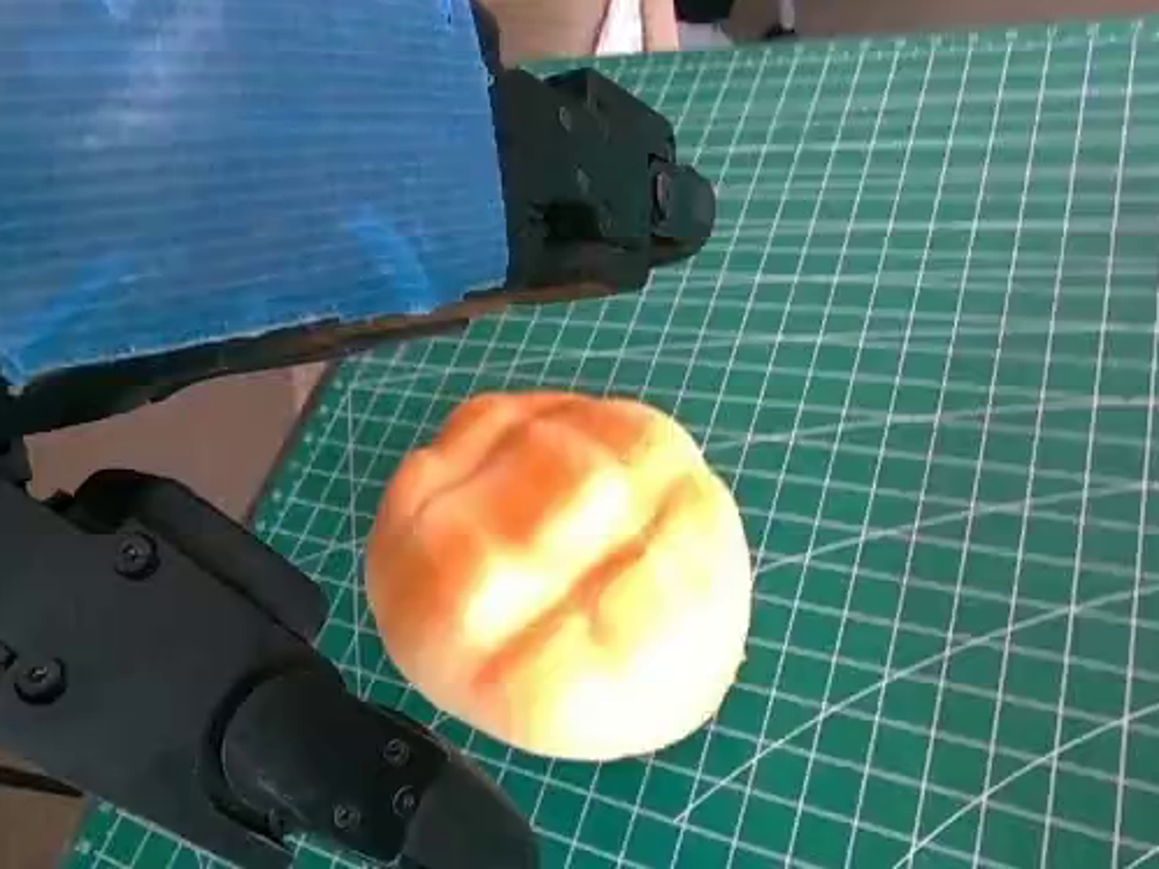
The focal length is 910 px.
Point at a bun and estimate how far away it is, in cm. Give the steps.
Pixel: (565, 577)
Edge pixels: (365, 575), (751, 575)
Apparent span = 751 − 365 = 386 px
Actual span ≈ 7.3 cm
Distance = focal length × actual span / apparent span = 910 × 7.3 / 386 = 17.2 cm
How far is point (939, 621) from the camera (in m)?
0.173
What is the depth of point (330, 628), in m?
0.221
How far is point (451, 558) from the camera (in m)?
0.163
